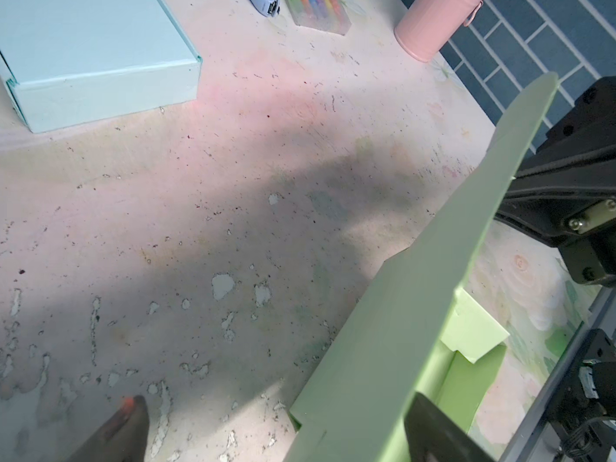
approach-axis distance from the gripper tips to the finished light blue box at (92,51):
21.4cm.
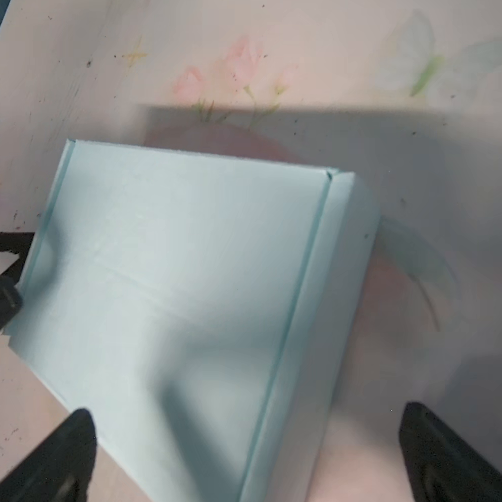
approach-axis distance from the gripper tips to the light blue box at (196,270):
3.9cm.
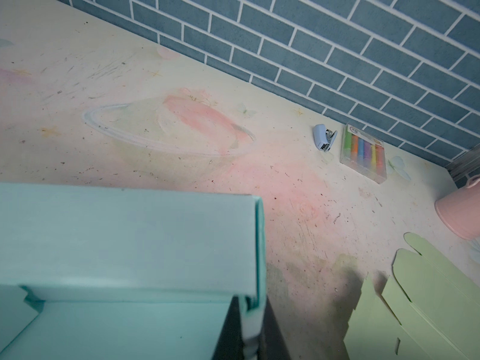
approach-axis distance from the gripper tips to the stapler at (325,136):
37.0cm.
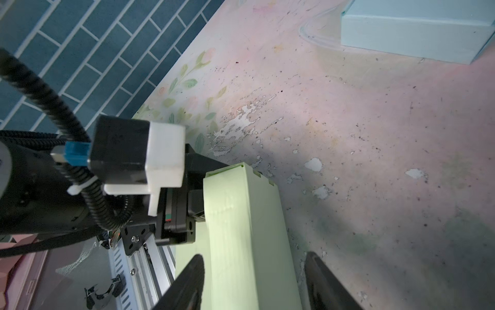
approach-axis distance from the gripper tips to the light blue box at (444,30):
16.0cm.
